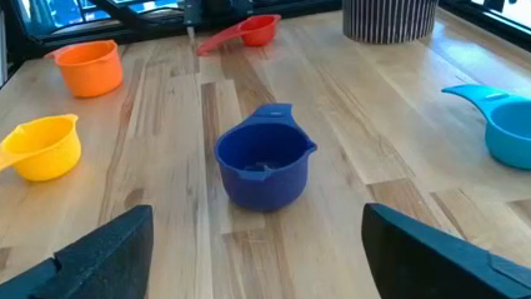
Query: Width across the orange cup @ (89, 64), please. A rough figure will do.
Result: 8 centimetres
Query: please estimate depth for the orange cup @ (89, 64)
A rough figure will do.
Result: 53 centimetres
